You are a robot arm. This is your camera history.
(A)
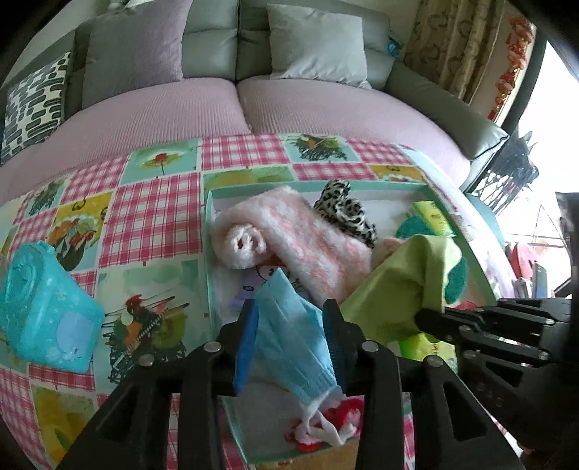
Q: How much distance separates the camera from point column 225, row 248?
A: 146 millimeters
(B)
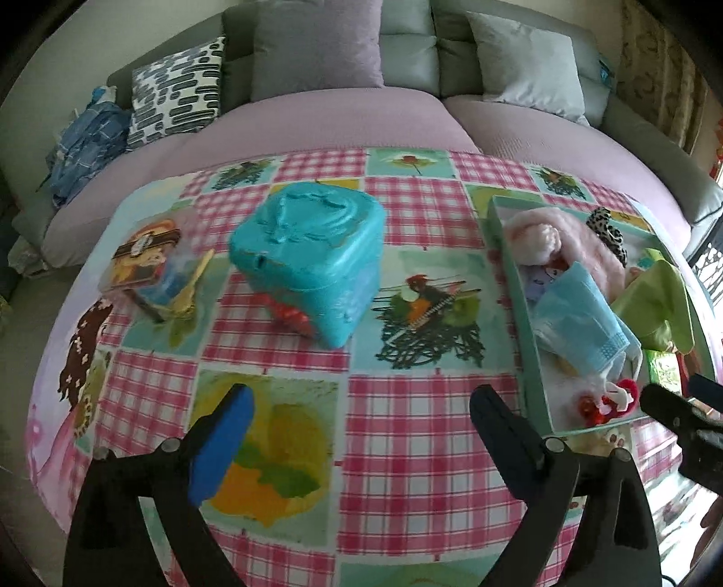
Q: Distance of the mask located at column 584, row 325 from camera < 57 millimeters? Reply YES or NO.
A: NO
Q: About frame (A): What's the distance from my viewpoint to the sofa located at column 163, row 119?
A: 345 millimeters
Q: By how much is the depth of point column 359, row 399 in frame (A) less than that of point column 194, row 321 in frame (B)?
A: 108 millimeters
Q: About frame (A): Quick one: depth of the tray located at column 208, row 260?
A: 162 millimeters
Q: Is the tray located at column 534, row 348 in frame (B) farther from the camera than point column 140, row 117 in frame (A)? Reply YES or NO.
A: NO
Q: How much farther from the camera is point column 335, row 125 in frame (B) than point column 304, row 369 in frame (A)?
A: 357 millimeters
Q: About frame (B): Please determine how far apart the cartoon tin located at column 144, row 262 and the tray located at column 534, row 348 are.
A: 308 millimeters
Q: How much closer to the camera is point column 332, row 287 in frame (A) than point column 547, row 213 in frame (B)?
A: 34 millimeters
